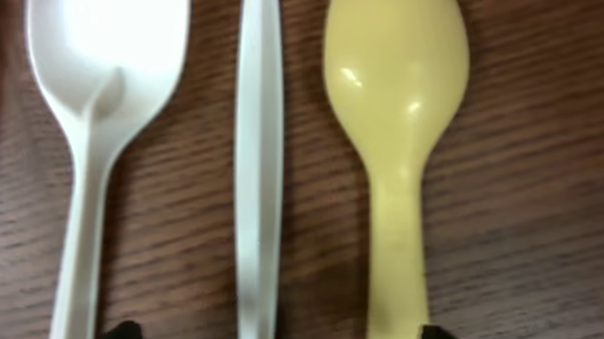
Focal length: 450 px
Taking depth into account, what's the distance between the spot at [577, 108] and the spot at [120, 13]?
That's roughly 4.5 inches.
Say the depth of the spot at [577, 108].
It's about 4.6 inches away.
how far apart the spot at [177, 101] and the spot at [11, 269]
It's about 2.4 inches.
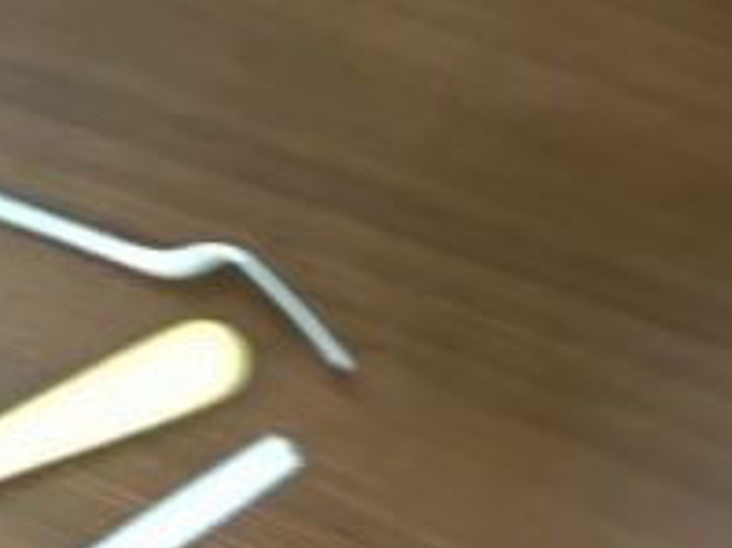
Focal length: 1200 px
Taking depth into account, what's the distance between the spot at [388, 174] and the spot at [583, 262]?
That's roughly 2.4 inches.
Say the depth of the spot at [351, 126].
It's about 14.0 inches away.
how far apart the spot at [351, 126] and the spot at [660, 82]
It's about 3.7 inches.
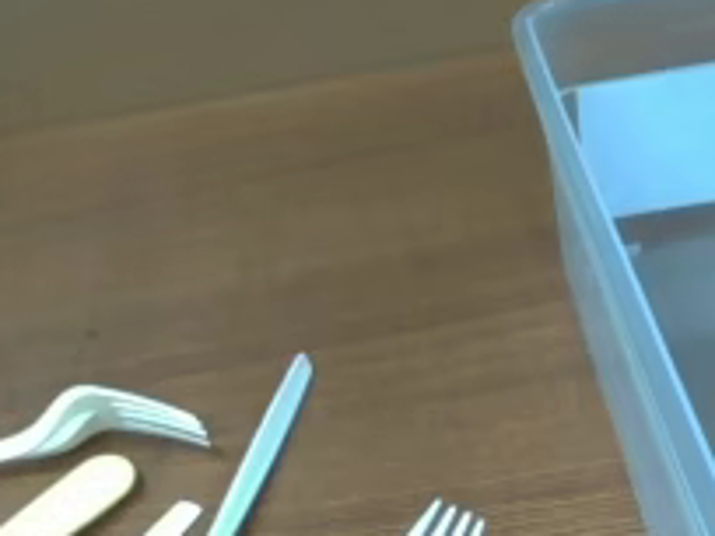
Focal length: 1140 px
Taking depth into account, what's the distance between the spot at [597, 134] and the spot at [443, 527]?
That's roughly 6.3 inches.
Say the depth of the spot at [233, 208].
It's about 20.2 inches away.
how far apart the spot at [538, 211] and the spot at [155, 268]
It's about 6.3 inches.
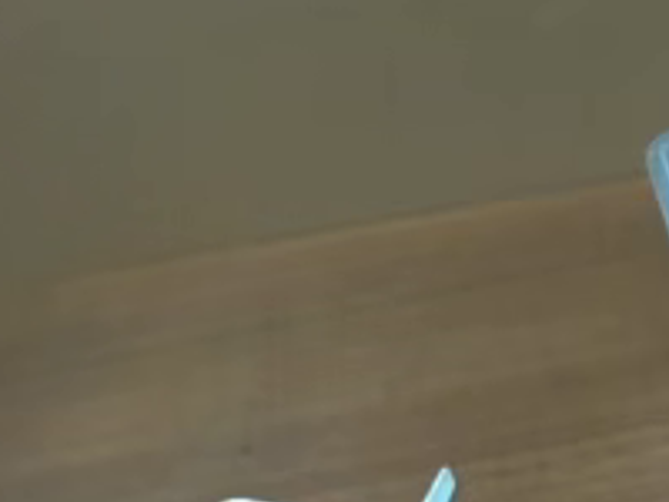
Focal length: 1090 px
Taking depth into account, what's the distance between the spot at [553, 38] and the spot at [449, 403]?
That's roughly 8.9 inches.
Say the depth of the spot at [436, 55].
It's about 22.9 inches away.
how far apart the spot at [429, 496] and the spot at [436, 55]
It's about 11.0 inches.
